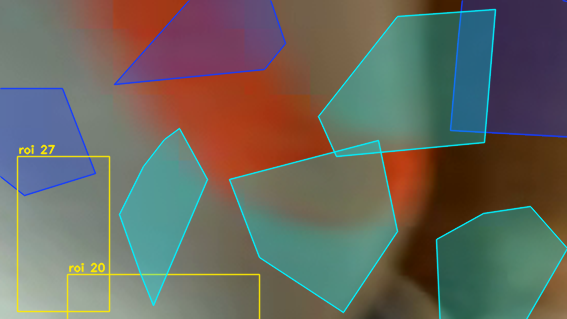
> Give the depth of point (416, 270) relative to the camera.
Around 3.7 inches.
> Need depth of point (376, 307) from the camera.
About 3.7 inches.
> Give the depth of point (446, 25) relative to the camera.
That's 2.9 inches.
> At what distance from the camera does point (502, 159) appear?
Depth: 3.2 inches.
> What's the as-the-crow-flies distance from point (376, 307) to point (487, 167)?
Just about 1.0 inches.
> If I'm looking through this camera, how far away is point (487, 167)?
Roughly 3.2 inches.
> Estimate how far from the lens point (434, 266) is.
About 3.6 inches from the camera.
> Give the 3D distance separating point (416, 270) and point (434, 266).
About 0.1 inches.
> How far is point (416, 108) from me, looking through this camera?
Looks like 3.2 inches.
